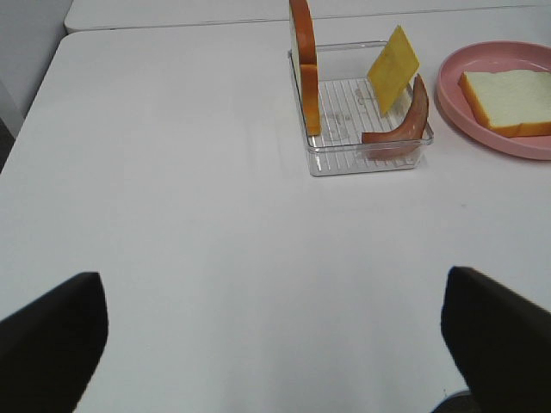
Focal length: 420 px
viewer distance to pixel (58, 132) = 20.9 inches
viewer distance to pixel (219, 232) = 16.9 inches
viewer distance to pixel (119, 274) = 15.8 inches
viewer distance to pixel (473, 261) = 15.9 inches
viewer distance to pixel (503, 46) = 23.2 inches
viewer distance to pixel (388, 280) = 15.4 inches
